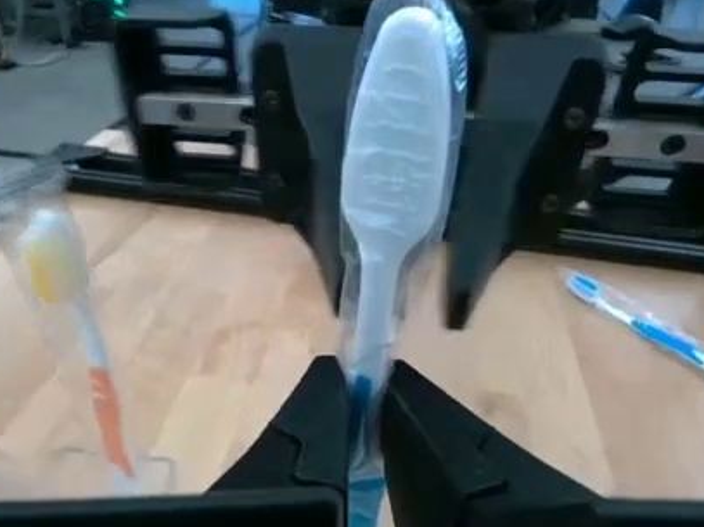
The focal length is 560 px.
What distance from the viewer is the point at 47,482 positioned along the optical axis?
30.3 cm

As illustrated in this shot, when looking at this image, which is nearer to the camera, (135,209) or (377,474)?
(377,474)

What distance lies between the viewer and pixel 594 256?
566mm

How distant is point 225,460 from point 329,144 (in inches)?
10.08

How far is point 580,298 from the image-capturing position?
1.668ft

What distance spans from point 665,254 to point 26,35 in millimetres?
4720

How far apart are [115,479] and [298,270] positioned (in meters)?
0.244

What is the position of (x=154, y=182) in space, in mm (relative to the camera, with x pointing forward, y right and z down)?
(193, -69, -28)

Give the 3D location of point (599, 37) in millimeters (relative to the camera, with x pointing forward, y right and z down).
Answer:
(139, 58, -54)

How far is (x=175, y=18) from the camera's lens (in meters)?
0.156

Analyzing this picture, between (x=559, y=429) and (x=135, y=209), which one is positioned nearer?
(x=559, y=429)

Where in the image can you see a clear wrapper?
(398, 94)

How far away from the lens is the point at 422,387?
0.092m

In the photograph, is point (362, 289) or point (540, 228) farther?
point (540, 228)

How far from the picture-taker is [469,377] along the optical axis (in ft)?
1.347

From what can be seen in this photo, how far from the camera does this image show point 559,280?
529 millimetres

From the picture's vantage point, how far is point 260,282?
1.589 feet

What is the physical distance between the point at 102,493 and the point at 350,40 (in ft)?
0.927
